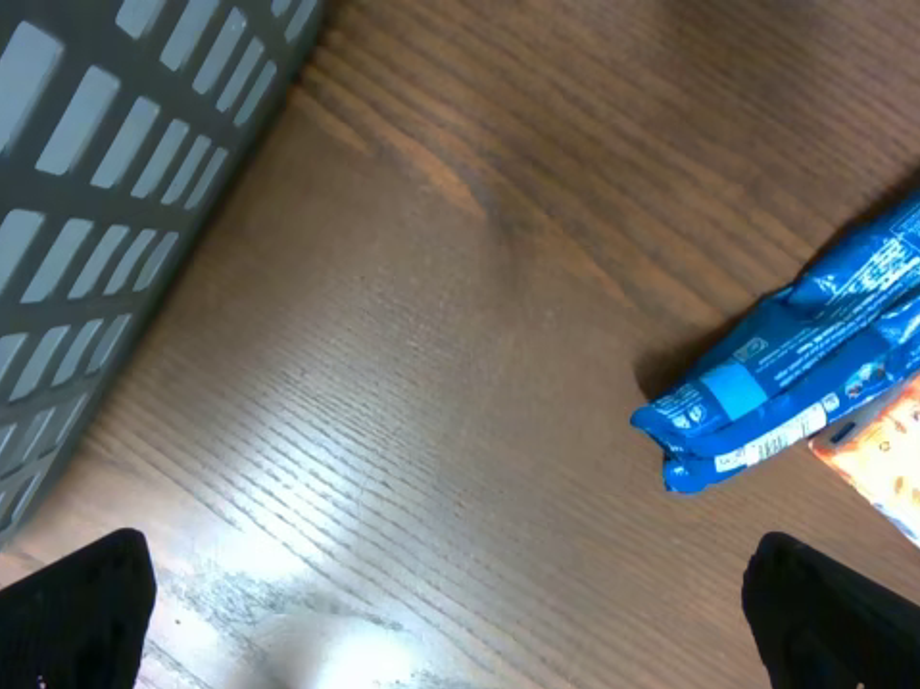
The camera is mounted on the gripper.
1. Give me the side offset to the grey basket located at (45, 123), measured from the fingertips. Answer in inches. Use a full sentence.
Laterally, the grey basket located at (45, 123) lies away from the gripper tips by 3.3 inches to the left.
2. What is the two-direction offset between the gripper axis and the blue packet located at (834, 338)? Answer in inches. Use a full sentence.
The alignment correction needed for the blue packet located at (834, 338) in gripper coordinates is 6.3 inches to the right and 1.5 inches down.
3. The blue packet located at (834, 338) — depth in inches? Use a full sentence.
Along the camera's viewing axis, the blue packet located at (834, 338) is 10.0 inches out.
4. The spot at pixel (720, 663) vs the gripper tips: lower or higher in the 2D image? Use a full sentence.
In the 2D image, the spot at pixel (720, 663) appears lower than the gripper tips.
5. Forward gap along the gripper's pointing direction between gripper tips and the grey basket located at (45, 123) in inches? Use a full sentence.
Only counting the approach direction, the grey basket located at (45, 123) is forward of the fingertip plane by 2.7 inches.
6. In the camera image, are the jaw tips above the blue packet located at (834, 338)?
No.
